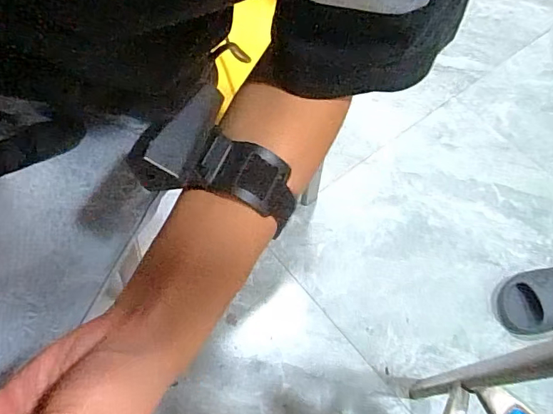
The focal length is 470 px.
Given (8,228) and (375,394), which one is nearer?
(8,228)

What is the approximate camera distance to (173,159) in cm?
26.0

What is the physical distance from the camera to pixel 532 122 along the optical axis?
110.4 centimetres

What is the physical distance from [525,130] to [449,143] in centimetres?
19.0

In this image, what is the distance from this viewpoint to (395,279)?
34.71 inches

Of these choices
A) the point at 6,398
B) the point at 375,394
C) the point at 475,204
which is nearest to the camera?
the point at 6,398

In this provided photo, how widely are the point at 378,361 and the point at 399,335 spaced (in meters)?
0.06

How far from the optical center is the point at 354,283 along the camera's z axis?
870mm

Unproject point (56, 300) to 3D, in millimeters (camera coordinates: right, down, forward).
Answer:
(-168, 71, 355)

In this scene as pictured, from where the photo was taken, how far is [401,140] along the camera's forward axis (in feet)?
3.41

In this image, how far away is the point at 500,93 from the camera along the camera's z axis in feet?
3.61

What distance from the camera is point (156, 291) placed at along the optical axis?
255 millimetres

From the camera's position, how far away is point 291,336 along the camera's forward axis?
82.9 cm

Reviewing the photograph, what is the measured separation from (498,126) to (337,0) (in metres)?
0.95

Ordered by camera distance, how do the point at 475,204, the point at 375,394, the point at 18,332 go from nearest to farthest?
the point at 18,332, the point at 375,394, the point at 475,204

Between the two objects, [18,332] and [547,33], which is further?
[547,33]

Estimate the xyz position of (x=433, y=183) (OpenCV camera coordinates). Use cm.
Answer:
(33.1, -4.9, 100.1)

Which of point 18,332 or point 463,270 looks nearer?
point 18,332

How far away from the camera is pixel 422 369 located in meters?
0.81

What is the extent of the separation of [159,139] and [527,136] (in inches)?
41.05

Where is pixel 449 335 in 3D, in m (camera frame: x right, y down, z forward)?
(0.308, 0.230, 0.844)

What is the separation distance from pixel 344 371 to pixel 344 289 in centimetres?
14.4

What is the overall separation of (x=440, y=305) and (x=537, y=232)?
264 mm
